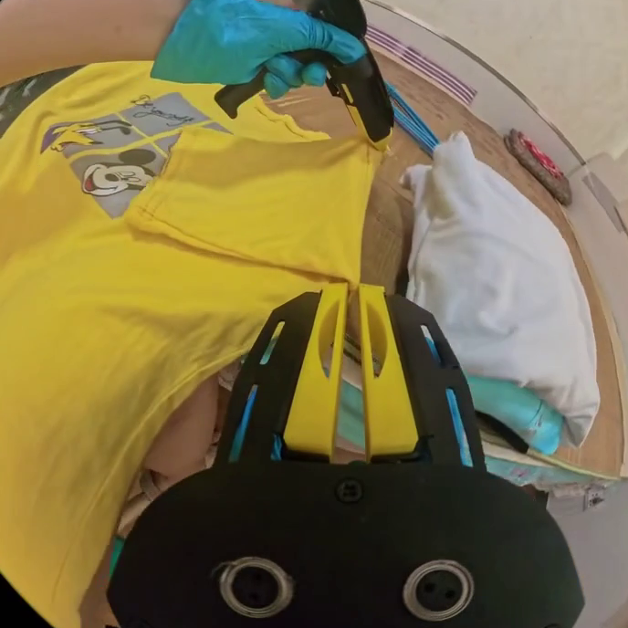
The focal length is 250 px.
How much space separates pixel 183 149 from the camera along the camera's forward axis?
0.702 ft

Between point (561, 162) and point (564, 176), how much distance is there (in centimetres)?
19.8

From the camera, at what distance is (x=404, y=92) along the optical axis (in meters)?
0.77

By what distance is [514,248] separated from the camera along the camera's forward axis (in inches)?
6.42

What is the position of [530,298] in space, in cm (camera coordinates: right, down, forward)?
(15.9, -0.8, 14.6)

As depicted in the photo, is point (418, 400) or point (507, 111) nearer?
point (418, 400)

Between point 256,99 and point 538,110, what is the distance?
209.5cm

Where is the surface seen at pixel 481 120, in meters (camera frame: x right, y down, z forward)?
(1.169, -1.376, 1.227)

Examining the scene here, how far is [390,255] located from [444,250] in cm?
13.8

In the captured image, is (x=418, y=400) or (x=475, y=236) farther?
(x=475, y=236)

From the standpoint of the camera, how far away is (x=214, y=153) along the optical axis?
22.6 cm

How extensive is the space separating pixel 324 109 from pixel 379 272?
396 millimetres

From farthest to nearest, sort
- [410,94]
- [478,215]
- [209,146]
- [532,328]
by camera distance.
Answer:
[410,94] > [209,146] > [478,215] > [532,328]

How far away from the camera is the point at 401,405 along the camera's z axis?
0.07m

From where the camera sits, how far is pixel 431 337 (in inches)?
3.36

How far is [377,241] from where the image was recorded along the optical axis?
0.992 ft

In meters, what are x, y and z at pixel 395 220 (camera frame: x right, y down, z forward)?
(0.115, -0.133, 0.336)

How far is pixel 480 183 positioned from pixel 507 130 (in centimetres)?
199.1

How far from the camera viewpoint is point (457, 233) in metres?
0.16

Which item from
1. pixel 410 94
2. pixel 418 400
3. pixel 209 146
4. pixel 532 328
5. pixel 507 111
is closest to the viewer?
pixel 418 400

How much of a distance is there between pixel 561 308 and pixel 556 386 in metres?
0.07

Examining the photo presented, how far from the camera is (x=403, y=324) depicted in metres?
0.09

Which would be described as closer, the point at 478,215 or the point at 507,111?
the point at 478,215
